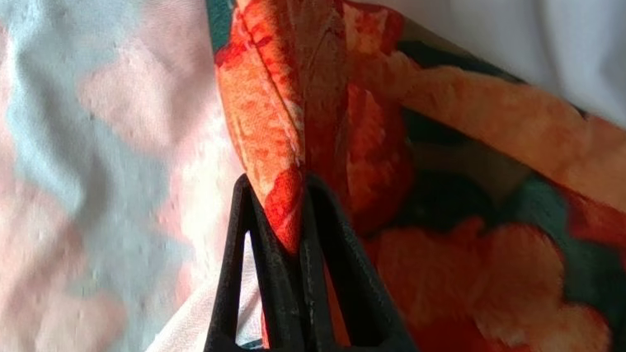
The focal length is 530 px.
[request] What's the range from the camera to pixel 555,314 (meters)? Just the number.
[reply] 0.171
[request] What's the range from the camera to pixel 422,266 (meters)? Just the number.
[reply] 0.172
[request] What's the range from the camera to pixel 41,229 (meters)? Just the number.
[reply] 0.166
